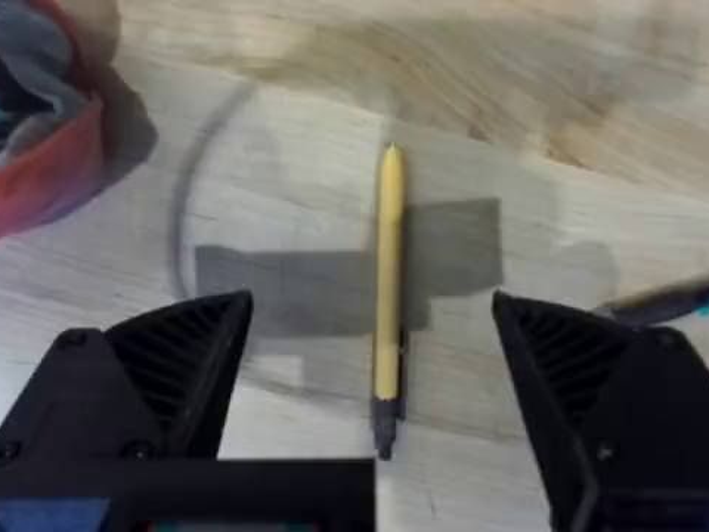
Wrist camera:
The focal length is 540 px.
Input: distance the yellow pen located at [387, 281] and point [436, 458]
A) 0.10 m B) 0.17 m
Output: A
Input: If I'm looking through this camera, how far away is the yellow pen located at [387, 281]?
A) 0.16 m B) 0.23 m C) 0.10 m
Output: B
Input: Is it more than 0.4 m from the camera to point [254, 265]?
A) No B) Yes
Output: A
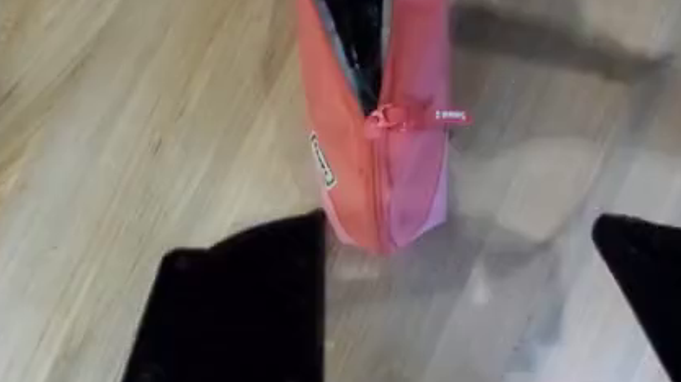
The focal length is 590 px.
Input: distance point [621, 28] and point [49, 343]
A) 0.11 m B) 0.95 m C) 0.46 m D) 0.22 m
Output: C
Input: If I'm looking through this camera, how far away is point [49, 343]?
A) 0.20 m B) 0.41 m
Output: B
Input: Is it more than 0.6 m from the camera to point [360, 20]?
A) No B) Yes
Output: A
